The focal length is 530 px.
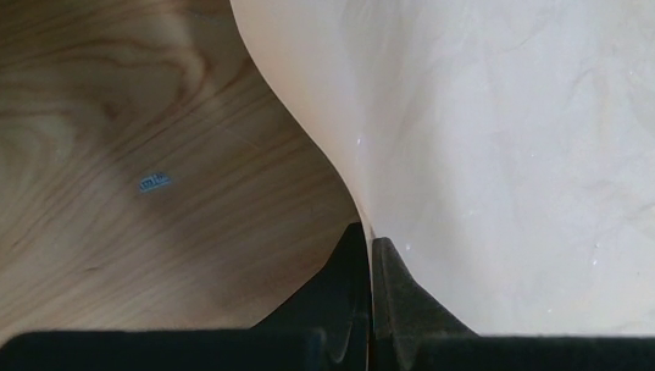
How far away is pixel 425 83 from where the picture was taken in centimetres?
14.4

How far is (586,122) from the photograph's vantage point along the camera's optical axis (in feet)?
0.513

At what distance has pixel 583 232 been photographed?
17.3cm

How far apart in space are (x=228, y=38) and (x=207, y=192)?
0.139 feet

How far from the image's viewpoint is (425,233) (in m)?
0.164

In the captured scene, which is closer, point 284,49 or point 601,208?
point 284,49

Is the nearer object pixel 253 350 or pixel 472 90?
pixel 253 350

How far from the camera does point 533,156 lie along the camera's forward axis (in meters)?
0.159

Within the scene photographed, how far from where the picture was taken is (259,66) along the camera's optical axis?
136 millimetres

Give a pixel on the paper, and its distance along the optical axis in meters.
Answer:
(642, 64), 0.151 meters

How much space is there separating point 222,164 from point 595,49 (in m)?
0.112

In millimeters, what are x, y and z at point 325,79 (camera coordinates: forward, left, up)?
(142, 0, 28)

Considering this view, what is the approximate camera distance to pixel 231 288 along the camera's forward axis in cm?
16.2

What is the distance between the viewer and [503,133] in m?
0.154

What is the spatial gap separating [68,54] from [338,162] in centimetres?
7.2

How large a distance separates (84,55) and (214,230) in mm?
56

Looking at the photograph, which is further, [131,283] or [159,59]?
[131,283]

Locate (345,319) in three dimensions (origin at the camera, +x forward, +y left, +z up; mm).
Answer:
(87, -3, -22)
